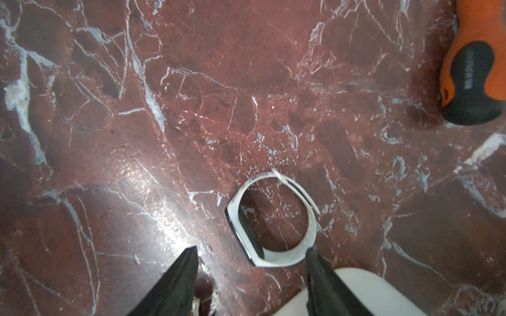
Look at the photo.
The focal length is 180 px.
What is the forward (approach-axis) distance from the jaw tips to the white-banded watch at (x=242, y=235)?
Roughly 2.7 cm
